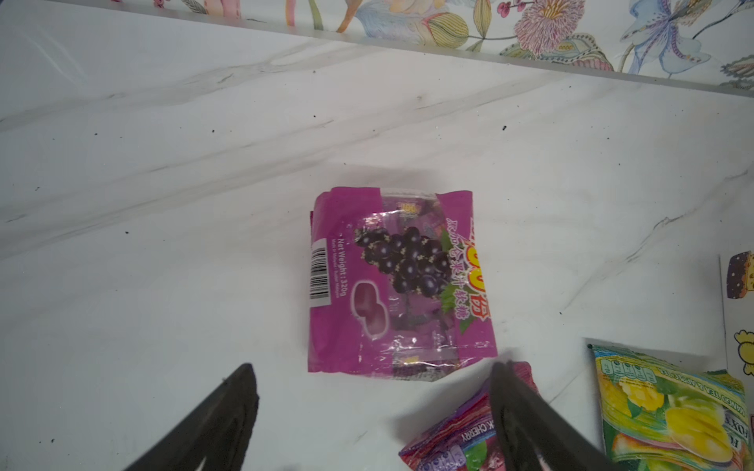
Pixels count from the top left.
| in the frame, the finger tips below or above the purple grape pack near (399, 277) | below |
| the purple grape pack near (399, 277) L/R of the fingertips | right |
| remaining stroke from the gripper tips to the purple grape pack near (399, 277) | 9.9cm |
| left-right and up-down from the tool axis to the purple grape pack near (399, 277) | right 1.9cm, then down 3.1cm |
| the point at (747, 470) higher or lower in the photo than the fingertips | lower |
